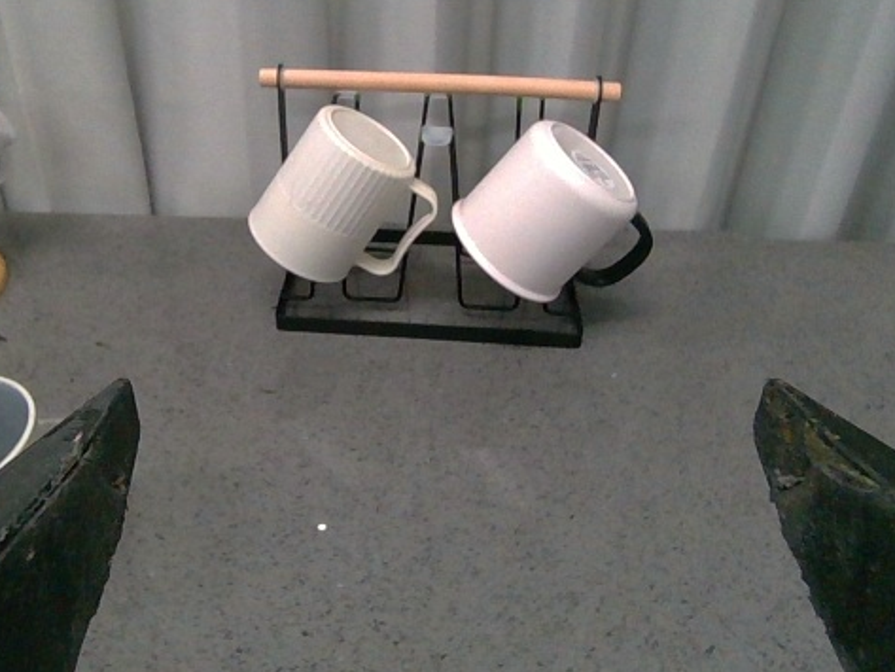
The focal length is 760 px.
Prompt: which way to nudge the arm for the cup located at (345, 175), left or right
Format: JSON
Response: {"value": "left"}

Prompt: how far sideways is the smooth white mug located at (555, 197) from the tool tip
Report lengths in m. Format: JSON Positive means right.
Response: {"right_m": 0.102}

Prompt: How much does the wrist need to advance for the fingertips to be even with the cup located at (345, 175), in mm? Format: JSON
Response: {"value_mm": 350}

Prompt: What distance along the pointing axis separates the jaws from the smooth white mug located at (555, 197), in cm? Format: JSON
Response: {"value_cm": 32.8}

